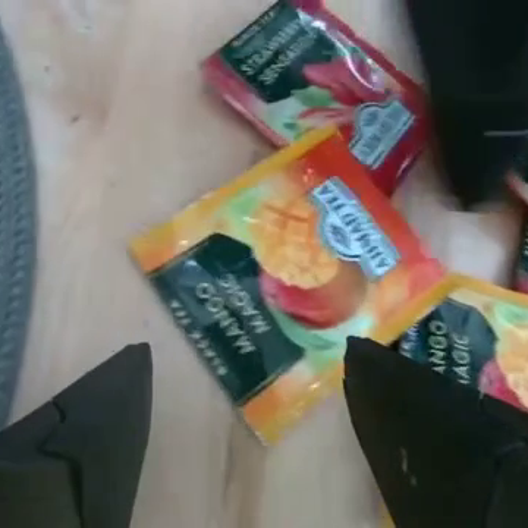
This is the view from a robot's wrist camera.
Q1. What left/right and up/down correction puts the red sachet seen at (299, 74) dead ahead of the jaws?
A1. Right 23 millimeters, then up 63 millimeters.

Q2. Find the distance between the red sachet seen at (299, 74) and the camera.
A2. About 161 millimeters.

